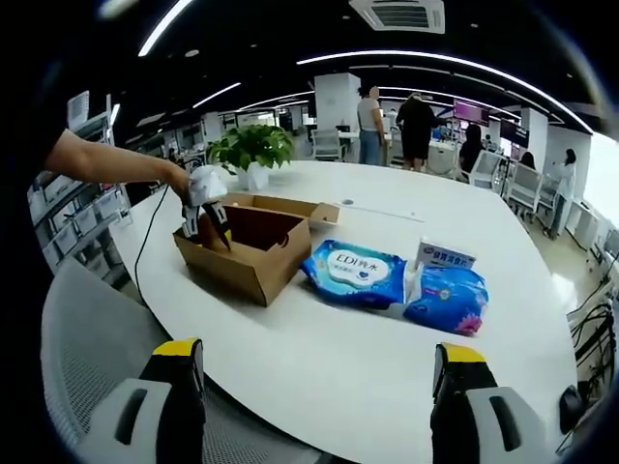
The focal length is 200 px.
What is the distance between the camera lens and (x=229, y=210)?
0.483 metres

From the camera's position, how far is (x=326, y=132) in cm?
308.1

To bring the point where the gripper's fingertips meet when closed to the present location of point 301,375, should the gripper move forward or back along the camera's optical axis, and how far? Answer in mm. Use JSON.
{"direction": "forward", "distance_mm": 102}

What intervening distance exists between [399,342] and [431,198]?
0.611 meters

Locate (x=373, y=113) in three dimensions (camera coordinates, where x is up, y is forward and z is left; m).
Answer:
(1.716, 2.120, -0.706)

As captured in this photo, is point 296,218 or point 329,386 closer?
point 329,386

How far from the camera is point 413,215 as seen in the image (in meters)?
0.564

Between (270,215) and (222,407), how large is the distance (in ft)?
1.207

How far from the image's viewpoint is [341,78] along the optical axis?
13.277 feet

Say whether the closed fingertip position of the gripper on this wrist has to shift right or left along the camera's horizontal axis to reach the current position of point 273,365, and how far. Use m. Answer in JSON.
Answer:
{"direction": "left", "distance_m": 0.073}

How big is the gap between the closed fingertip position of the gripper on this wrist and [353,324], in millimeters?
180

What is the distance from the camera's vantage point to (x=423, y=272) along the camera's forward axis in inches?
11.41

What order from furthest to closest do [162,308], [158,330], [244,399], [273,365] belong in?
[162,308] > [158,330] > [273,365] > [244,399]

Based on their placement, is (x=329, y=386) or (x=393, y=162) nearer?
(x=329, y=386)

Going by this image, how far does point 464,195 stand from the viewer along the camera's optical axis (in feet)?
2.318

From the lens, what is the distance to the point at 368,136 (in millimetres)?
2364

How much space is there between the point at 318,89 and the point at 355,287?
601.9 cm

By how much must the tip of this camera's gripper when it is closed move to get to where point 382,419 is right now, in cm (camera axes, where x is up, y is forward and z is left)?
(-14.6, 4.2, -6.4)

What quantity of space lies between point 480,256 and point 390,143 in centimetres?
304.4

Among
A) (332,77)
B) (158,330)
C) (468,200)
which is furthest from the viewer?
(332,77)

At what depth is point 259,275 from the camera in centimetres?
29.2

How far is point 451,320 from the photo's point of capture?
24.7 cm

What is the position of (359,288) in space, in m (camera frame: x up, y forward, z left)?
(-0.064, 0.318, -0.066)

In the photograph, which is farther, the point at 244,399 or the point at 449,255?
the point at 449,255

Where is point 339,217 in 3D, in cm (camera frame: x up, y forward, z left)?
(8.9, 57.6, -6.2)

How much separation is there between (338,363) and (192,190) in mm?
379

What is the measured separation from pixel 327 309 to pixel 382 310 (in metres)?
0.089
